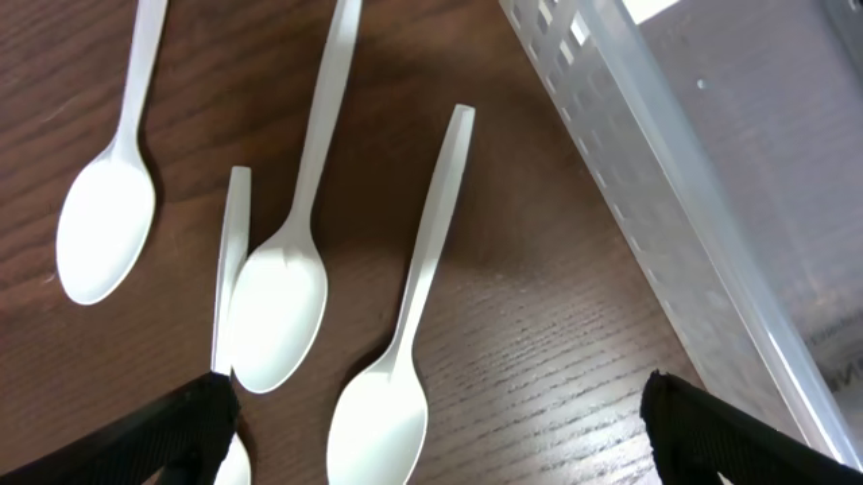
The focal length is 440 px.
Moving the thin white utensil handle @ (237, 206) only sideways to close the gap with the spoon @ (379, 426), does it go right or left?
A. left B. right
=> B
If I put my fingers on the right side of the thin white utensil handle @ (237, 206), from the camera's view, are they between the thin white utensil handle @ (237, 206) and the spoon @ (379, 426)?
A. yes B. no
=> A
